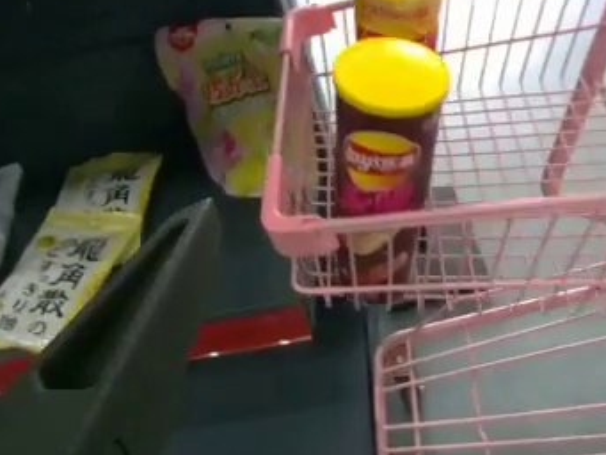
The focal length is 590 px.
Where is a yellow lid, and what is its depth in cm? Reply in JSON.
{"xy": [390, 71], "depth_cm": 33.2}
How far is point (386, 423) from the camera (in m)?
1.004
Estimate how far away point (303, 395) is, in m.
0.960
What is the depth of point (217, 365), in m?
1.016
